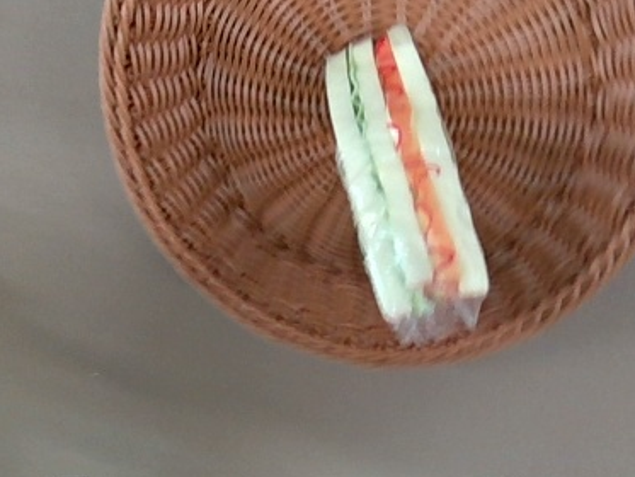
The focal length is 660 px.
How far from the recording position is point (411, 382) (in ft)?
1.460

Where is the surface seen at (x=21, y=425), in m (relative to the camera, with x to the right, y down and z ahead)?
(-0.239, 0.151, 0.532)

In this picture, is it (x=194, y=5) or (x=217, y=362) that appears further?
(x=217, y=362)

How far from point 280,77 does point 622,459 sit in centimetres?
33.7

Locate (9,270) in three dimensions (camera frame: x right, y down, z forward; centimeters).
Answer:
(-21.9, 2.3, 47.6)

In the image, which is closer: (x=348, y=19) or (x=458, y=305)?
(x=458, y=305)

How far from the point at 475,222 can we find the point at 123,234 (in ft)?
0.756

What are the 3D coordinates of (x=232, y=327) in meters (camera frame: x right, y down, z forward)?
(-0.059, 0.062, 0.458)

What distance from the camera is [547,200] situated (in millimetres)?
372

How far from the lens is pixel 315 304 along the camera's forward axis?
39.8 centimetres

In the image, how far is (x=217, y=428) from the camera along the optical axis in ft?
1.621

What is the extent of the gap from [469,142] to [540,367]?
0.526 feet

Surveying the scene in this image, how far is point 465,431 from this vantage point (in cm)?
45.2

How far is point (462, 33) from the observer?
34.8cm

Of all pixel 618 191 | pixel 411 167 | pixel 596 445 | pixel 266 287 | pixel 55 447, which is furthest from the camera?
pixel 55 447

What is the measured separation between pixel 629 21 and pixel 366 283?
0.651 ft

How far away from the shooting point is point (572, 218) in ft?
1.178

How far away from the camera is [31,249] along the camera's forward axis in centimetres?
46.6

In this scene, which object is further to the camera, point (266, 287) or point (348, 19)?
point (266, 287)

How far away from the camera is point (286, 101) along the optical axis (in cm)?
37.5

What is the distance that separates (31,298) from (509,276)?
33.5 cm

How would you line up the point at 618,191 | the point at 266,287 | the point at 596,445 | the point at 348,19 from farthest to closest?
the point at 596,445 → the point at 266,287 → the point at 348,19 → the point at 618,191

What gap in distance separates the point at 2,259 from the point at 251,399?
0.202m
